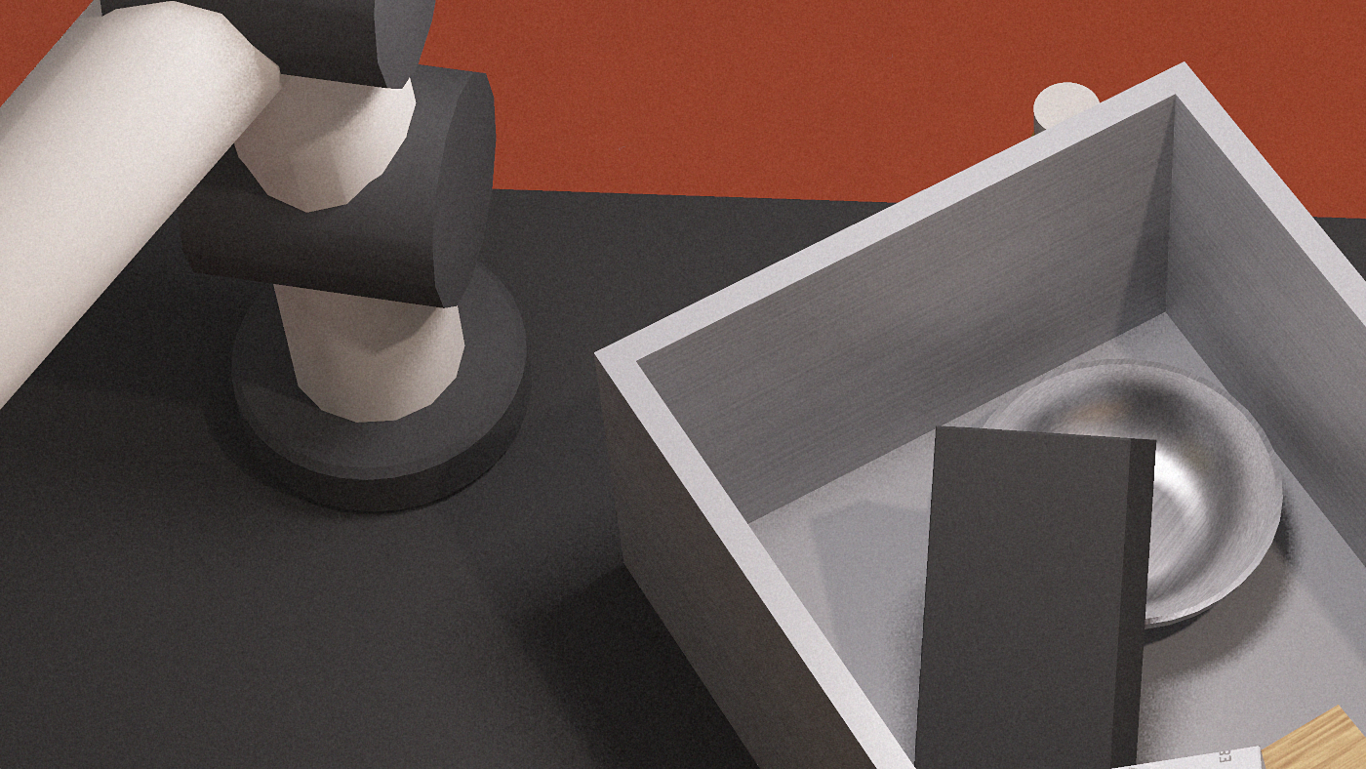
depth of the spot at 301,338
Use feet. 6.5 ft
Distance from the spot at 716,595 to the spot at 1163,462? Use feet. 0.8 ft
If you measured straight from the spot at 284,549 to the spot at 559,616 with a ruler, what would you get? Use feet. 0.4 ft
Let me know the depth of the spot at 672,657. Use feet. 6.5 ft
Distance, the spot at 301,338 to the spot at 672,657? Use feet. 0.7 ft
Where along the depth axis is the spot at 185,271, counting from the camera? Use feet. 6.9 ft
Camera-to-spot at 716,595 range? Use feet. 6.1 ft
